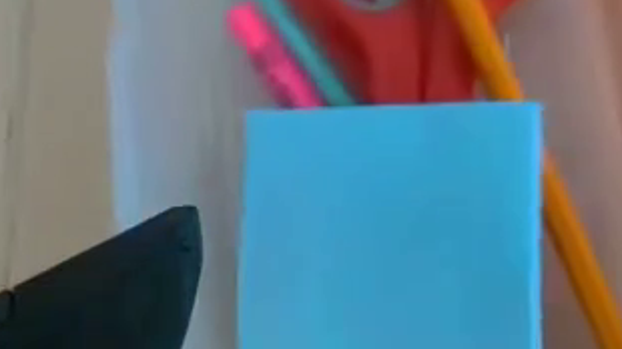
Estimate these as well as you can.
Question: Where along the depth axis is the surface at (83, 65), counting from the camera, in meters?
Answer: 0.202 m

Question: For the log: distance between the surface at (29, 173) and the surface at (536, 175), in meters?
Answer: 0.145 m

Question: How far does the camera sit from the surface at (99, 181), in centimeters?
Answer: 19.5 cm

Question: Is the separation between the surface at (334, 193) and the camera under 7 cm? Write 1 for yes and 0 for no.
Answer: 0

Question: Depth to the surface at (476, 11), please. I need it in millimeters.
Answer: 158 mm

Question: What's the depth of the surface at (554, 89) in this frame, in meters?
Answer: 0.171 m

